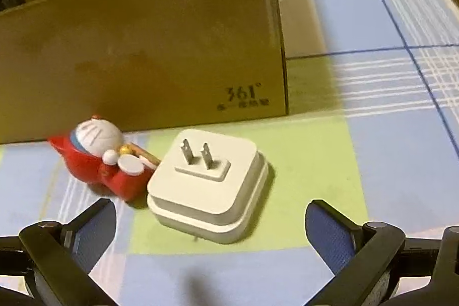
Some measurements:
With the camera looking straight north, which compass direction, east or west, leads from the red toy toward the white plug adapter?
east
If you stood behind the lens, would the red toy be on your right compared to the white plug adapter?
no
